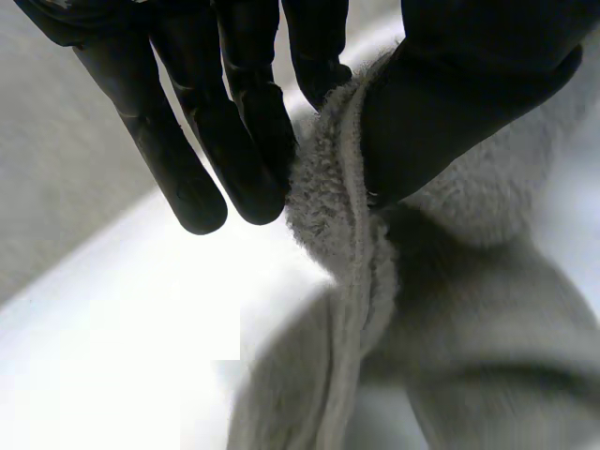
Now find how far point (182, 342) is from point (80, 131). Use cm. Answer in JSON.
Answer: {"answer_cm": 43}
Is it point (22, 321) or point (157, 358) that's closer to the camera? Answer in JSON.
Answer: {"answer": "point (157, 358)"}
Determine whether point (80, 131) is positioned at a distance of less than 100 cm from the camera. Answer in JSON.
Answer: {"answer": true}
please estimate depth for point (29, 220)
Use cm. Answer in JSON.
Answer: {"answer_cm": 60}
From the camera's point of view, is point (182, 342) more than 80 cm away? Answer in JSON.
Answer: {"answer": false}
